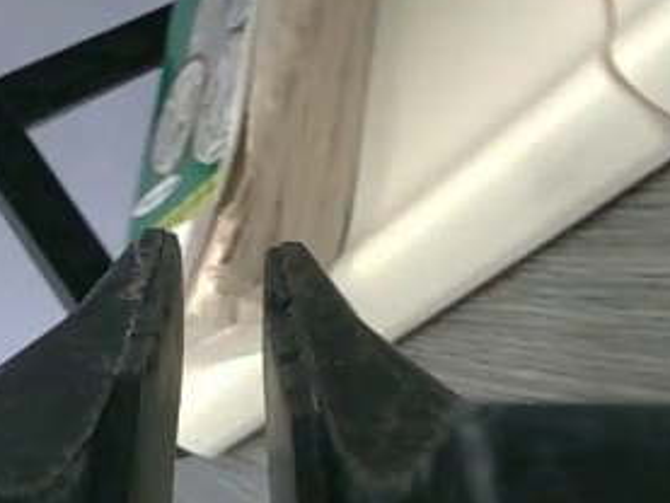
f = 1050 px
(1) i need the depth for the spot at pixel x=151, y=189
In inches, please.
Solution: Approximately 15 in.
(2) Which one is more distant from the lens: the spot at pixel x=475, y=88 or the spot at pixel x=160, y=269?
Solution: The spot at pixel x=475, y=88.
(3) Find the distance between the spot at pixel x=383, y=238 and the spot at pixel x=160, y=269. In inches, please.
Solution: Approximately 6 in.
